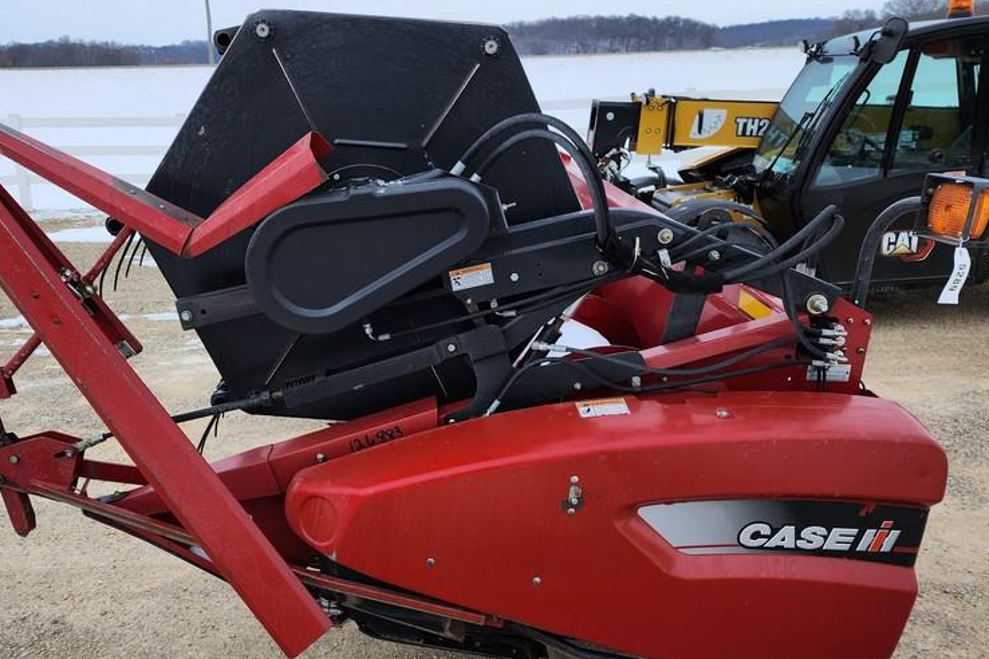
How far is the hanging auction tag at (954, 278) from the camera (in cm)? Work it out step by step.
Edges: (965, 246), (945, 305)
Actual span ≈ 15.5 cm
Span in the image = √((965 - 945)² + (305 - 246)²) = 62 px
Focal length ≈ 840 px
Distance from the camera = focal length × actual span / span in the image = 840 × 15.5 / 62 = 210.0 cm
